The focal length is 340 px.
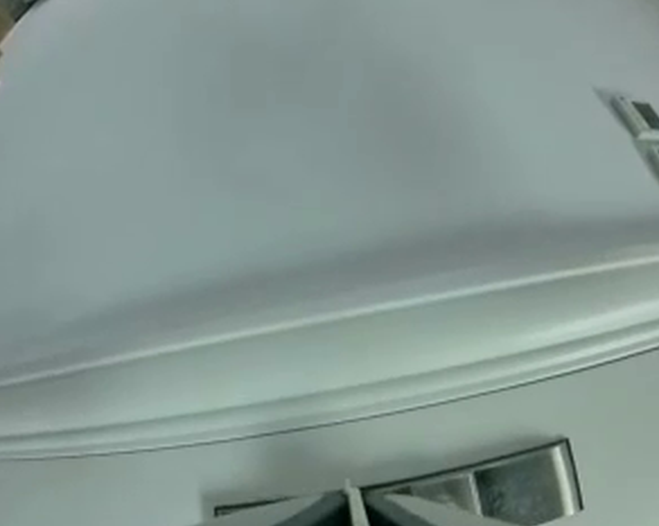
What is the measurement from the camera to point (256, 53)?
0.553 metres

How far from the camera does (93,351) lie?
30.1 centimetres

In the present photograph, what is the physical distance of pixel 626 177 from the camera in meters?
0.368

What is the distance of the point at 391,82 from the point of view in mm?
473

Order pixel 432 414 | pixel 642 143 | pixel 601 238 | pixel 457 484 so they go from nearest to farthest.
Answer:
1. pixel 457 484
2. pixel 432 414
3. pixel 601 238
4. pixel 642 143

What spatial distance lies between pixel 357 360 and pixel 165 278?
8.78 inches

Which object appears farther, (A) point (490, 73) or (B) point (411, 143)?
(A) point (490, 73)

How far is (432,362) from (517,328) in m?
0.086

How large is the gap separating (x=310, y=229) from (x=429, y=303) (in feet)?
0.487

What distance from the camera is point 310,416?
0.271 m

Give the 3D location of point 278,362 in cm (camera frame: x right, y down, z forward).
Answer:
(-4.5, 8.5, 28.5)

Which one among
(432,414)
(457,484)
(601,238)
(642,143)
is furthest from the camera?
(642,143)

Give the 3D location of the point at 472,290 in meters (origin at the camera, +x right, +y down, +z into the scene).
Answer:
(0.127, 0.021, 0.288)

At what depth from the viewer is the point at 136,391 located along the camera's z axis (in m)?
0.285

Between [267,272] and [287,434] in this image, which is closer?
[287,434]

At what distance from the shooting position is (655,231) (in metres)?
0.322

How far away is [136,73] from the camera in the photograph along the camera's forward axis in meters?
0.587

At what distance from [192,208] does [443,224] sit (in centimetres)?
28.4

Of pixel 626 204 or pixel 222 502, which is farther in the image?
pixel 626 204

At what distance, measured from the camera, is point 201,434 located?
0.891 ft

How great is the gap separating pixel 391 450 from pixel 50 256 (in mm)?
488

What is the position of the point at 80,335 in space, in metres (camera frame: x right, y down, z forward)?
(-0.284, 0.071, 0.335)

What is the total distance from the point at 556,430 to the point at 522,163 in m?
0.306
